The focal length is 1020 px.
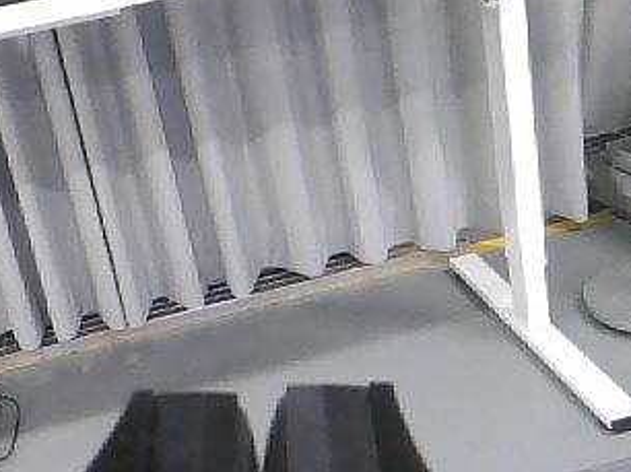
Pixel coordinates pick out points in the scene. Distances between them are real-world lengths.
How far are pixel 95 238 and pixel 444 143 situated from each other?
0.770 metres

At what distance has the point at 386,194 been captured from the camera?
7.372ft

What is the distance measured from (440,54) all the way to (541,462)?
91.8 centimetres

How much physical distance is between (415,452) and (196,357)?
197.1 centimetres

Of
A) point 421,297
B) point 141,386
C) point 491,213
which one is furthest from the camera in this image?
point 491,213

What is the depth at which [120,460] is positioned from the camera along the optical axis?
0.328 ft

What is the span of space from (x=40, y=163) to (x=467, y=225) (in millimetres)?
962

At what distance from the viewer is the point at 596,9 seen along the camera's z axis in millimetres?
2340

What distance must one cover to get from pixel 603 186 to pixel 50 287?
1230mm

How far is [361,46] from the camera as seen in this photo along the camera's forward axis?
2099mm

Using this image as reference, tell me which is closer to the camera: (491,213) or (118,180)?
(118,180)

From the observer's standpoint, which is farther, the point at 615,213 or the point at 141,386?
the point at 615,213

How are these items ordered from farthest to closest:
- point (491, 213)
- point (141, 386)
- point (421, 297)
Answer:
point (491, 213), point (421, 297), point (141, 386)

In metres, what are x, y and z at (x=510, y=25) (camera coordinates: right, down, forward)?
(0.315, -0.341, 1.660)

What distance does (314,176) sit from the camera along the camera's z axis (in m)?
2.180

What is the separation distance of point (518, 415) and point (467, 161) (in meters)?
0.723

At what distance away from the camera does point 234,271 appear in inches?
85.49

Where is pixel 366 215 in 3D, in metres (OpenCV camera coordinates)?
(0.109, -0.044, 2.207)

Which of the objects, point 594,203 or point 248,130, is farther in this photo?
point 594,203

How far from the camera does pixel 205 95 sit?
6.606 ft

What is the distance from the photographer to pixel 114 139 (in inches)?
78.96

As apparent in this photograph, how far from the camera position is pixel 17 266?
2.031 meters

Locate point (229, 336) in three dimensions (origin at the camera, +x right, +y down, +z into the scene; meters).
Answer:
(-0.176, 0.209, 2.098)
